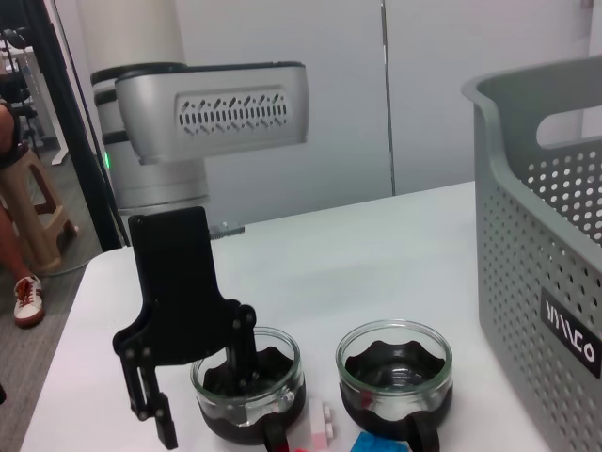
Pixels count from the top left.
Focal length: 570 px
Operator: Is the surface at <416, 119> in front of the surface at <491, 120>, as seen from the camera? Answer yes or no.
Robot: no
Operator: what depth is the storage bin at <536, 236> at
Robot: 30.6 centimeters
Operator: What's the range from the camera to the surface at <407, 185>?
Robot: 78.0 centimeters
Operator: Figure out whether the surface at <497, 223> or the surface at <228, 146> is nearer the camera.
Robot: the surface at <228, 146>
